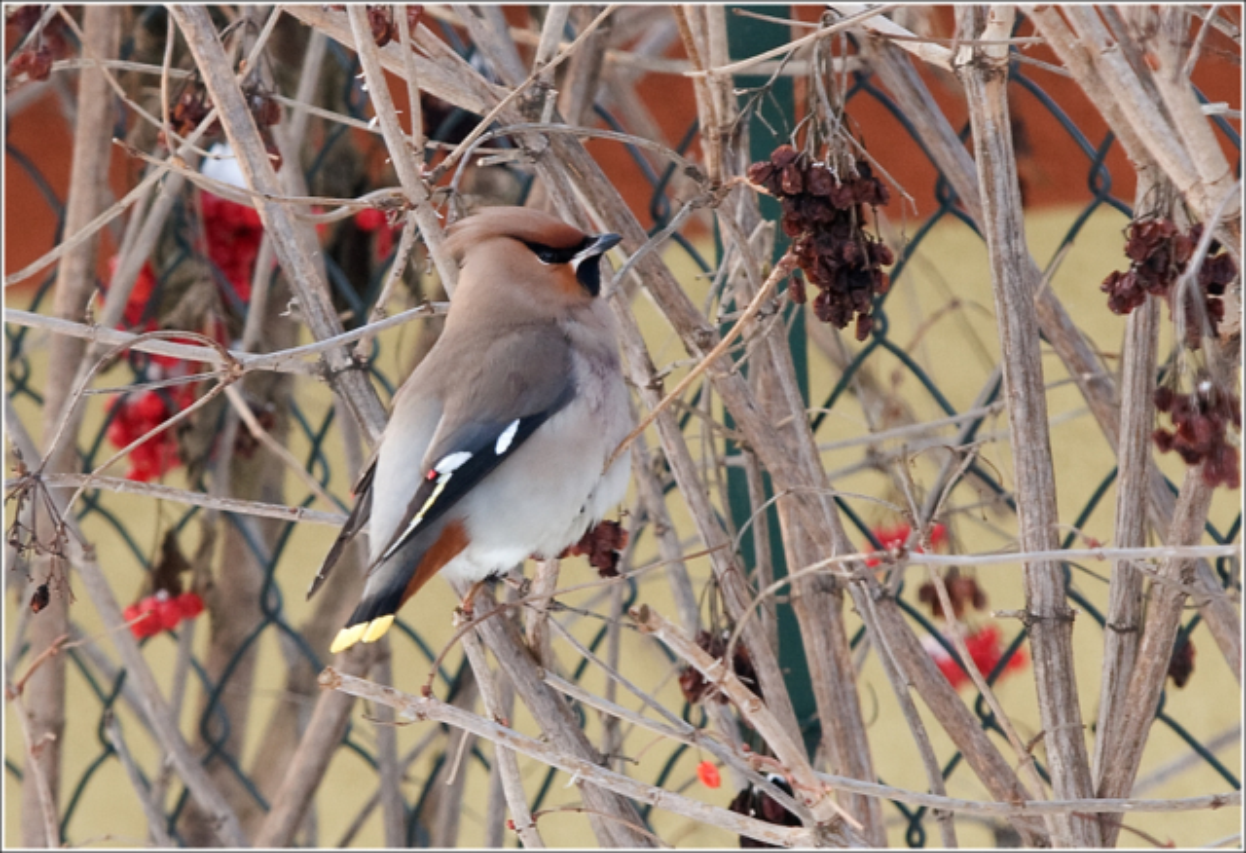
Ignore everything else; how wide is the perched bird? Round it. around 4in
Give the true size of the dried berry cluster seen at [830, 234] along its longest axis. Round it. around 3in
How much distance separates the camera from the dried berry cluster seen at [830, 234]? Round it. around 32in
What distance is the perched bird from the camera at? Round it. around 36in
